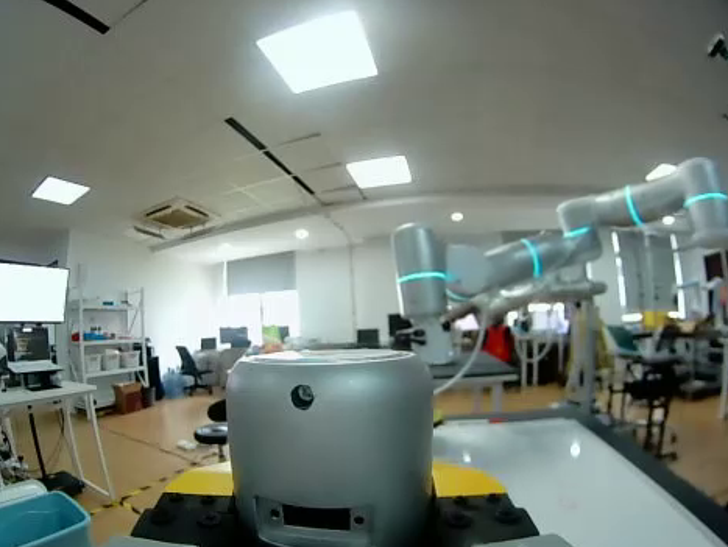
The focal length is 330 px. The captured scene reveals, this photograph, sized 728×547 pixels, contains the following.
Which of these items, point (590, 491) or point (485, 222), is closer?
point (590, 491)

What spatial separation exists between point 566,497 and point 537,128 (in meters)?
3.032

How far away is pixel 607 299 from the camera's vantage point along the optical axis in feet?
14.343

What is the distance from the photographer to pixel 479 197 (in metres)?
3.930

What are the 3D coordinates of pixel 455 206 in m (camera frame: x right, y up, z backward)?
(1.223, 0.916, -4.250)

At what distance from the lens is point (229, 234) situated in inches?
182.05

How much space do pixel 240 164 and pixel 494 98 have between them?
2.356m

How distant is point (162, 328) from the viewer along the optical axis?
15.577 feet

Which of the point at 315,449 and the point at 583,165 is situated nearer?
the point at 315,449

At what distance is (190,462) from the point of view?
6.554 ft

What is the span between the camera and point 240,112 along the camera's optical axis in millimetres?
2192

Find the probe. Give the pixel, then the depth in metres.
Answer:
(329, 483), 0.058 metres

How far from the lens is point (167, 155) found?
249.0 cm

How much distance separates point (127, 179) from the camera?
8.746 ft

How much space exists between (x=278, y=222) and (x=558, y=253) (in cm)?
411.1

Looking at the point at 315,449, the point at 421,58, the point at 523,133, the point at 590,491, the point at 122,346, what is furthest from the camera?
the point at 122,346

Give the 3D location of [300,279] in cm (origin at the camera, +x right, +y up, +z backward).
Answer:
(-105.2, -9.5, -540.2)

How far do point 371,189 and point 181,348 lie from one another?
12.670 feet
